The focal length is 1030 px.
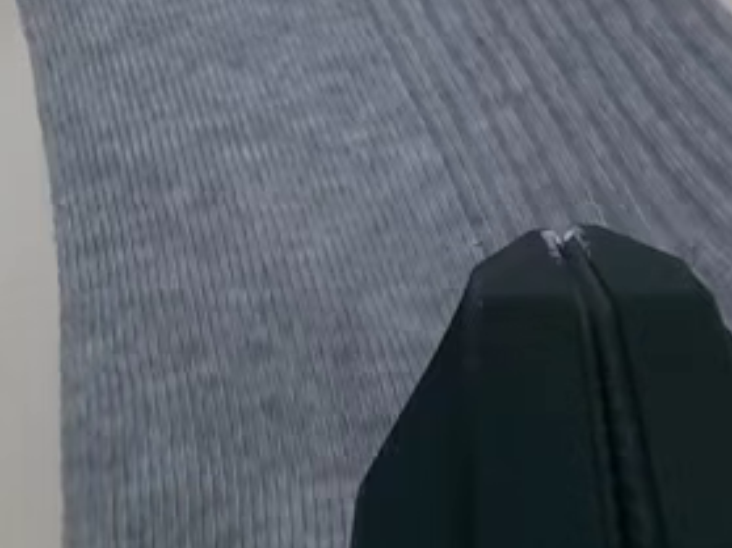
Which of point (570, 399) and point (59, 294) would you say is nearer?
point (570, 399)

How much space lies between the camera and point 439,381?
0.240 ft

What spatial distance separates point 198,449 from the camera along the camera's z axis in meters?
0.09

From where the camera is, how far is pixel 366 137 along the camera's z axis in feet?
0.38

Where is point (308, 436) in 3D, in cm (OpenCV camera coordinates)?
(-0.5, 1.4, 9.3)

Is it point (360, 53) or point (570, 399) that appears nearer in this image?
point (570, 399)

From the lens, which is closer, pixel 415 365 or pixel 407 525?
pixel 407 525

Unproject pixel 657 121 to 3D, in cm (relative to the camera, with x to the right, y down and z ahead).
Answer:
(3.0, -1.5, 10.2)

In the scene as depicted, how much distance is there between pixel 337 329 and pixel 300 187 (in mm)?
19

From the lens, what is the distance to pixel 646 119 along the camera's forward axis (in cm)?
10.2

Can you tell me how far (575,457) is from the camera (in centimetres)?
6.3

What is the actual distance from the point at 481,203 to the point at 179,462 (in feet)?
0.12

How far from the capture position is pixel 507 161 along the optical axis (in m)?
0.11

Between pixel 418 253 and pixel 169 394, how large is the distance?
0.089 feet

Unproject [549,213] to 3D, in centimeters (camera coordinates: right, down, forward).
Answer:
(1.8, -0.6, 10.2)

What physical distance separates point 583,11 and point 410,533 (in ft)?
0.22

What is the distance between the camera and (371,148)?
114 mm

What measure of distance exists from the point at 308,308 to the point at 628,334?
0.125 ft

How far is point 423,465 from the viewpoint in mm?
67

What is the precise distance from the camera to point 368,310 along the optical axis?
0.10m

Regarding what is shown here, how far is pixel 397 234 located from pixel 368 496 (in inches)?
1.70
